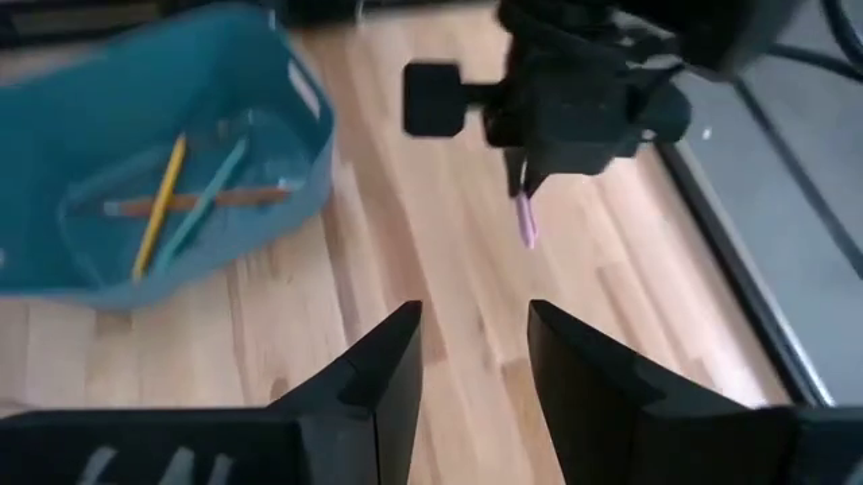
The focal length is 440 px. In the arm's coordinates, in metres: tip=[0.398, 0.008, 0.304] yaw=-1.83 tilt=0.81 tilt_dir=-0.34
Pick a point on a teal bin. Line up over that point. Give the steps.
Teal bin: at (205, 78)
Going straight down, the gripper lands at: (421, 414)
Error right in the image ≈ -0.217 m
Error up in the image ≈ 0.290 m
Image right, in the arm's axes = (cos(yaw), sin(yaw)) = (cos(-1.83), sin(-1.83)) = (-0.256, -0.967)
Image up, in the arm's axes = (-sin(yaw), cos(yaw)) = (0.967, -0.256)
Move = error right * image right + error up * image up = -0.217 * (-0.256, -0.967) + 0.290 * (0.967, -0.256) = (0.336, 0.136) m
Goal = tip + move = (0.398, 0.008) + (0.336, 0.136) = (0.734, 0.144) m
Distance to move = sqrt(0.336^2 + 0.136^2) = 0.362 m
Lined up before moving (within 0.02 m)? 0.362 >= 0.02, so no
